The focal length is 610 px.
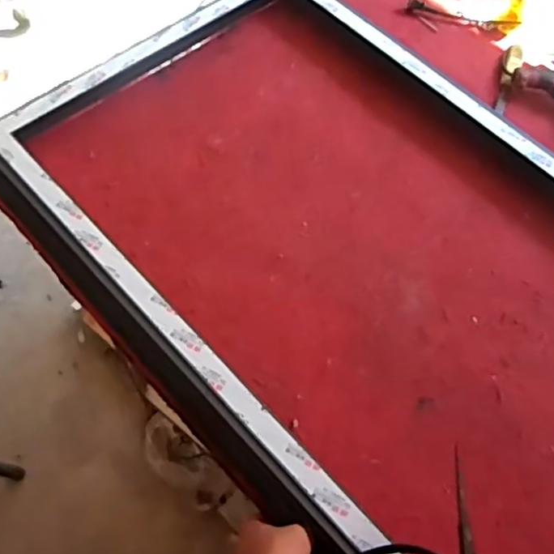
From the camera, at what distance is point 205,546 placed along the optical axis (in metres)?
1.55

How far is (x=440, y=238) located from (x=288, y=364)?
1.068 feet

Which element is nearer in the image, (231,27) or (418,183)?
(418,183)

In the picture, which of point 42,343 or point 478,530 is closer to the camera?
point 478,530

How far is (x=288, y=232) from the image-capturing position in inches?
37.98

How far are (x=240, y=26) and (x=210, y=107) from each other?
178 millimetres

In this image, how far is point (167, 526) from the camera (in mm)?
1548

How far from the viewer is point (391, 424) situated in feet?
2.77

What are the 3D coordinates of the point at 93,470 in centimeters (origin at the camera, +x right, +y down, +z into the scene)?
(-47.1, 49.6, 162.1)

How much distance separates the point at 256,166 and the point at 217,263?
0.644 ft

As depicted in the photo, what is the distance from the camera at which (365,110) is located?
1.10m

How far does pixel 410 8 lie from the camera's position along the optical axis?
1213mm

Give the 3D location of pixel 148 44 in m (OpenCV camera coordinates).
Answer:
(-0.226, -0.415, 1.083)

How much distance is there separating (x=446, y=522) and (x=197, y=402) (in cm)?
34.9

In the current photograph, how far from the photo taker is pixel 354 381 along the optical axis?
86.7 cm

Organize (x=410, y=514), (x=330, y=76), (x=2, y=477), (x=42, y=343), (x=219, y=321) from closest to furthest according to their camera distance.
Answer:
(x=410, y=514) → (x=219, y=321) → (x=330, y=76) → (x=2, y=477) → (x=42, y=343)

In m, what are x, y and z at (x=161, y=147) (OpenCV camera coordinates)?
(-0.196, -0.225, 1.051)

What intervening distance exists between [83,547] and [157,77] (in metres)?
1.10

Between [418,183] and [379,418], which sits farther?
[418,183]

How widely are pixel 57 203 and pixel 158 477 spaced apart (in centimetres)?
89.6

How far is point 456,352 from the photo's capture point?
0.90 m

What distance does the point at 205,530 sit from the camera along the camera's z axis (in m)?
1.56

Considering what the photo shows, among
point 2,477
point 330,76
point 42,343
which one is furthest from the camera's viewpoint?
point 42,343
